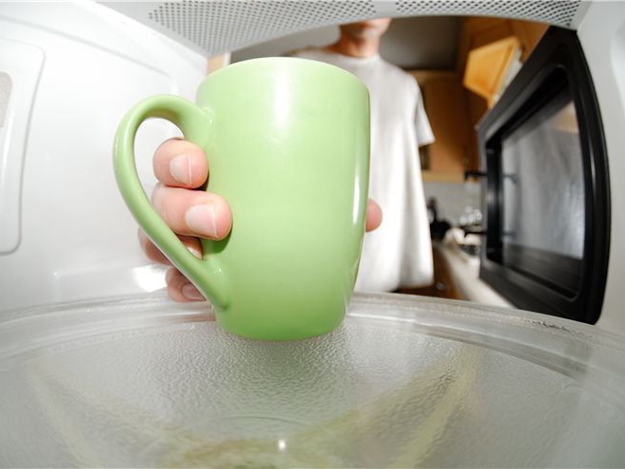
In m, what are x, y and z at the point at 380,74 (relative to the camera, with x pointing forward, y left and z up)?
(1.09, -0.19, 0.45)

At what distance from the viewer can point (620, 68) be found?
28 cm

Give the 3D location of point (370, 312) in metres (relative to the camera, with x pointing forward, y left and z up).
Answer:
(0.31, -0.05, -0.06)

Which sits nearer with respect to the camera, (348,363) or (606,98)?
(348,363)

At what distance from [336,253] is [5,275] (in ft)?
0.89

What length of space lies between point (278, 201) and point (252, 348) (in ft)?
0.31

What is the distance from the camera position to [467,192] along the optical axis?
9.70ft

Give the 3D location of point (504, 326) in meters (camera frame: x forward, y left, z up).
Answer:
(0.26, -0.13, -0.06)

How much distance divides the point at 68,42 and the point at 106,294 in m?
0.23

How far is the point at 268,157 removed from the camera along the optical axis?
8.1 inches

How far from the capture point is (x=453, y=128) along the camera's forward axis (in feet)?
7.93

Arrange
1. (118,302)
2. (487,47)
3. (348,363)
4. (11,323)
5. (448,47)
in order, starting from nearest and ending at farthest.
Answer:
(348,363) < (11,323) < (118,302) < (487,47) < (448,47)

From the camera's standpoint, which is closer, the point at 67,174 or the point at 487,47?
the point at 67,174

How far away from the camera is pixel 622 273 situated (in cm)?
29

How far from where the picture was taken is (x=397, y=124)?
1.09 meters

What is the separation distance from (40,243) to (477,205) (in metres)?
2.87

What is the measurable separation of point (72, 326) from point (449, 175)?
103 inches

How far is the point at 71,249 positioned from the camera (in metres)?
0.35

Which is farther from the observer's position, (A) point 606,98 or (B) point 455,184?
(B) point 455,184

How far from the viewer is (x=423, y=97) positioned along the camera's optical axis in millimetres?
2434

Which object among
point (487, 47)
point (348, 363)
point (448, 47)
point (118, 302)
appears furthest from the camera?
point (448, 47)

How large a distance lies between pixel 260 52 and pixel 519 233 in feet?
6.91

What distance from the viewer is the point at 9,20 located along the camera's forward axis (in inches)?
11.4
